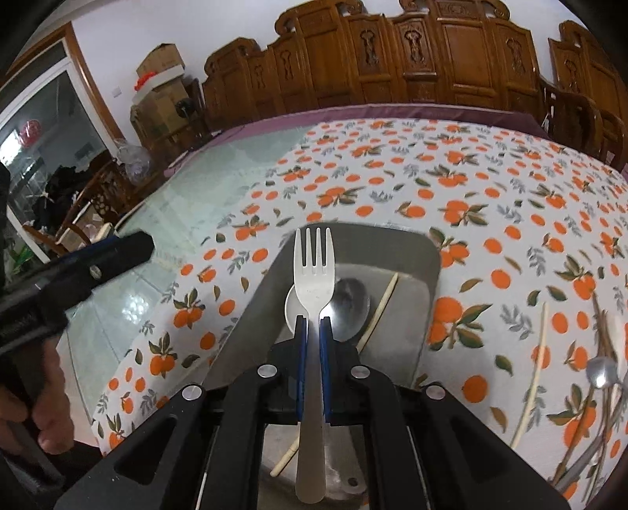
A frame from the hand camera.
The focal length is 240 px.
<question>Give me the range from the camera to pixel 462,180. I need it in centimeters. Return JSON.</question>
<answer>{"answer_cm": 26.6}</answer>
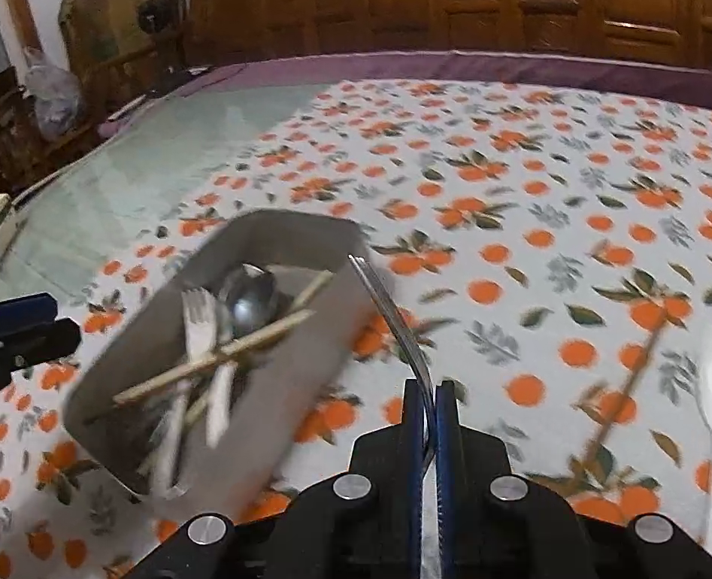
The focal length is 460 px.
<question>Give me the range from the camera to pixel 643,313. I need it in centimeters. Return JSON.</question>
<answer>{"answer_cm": 25.0}</answer>
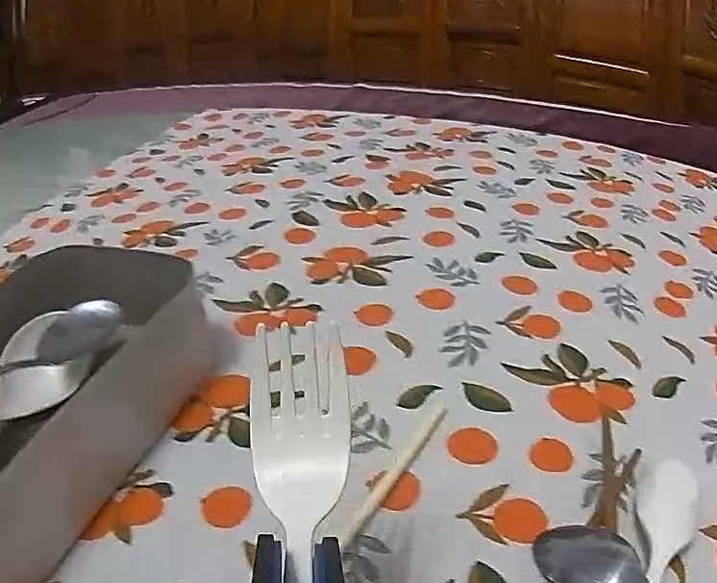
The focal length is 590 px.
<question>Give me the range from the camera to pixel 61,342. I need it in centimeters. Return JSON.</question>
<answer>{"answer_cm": 26.9}</answer>
